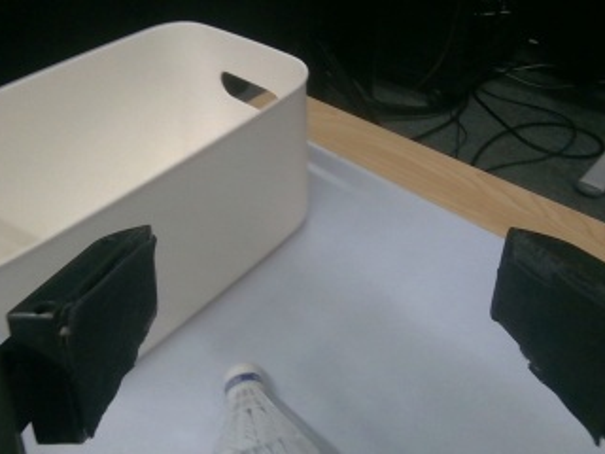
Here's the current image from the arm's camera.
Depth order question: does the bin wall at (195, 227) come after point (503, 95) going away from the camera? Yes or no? No.
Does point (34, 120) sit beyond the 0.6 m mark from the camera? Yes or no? No.
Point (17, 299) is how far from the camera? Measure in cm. 19.5
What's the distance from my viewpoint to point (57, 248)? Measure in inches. 7.6
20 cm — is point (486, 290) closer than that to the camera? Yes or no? No.
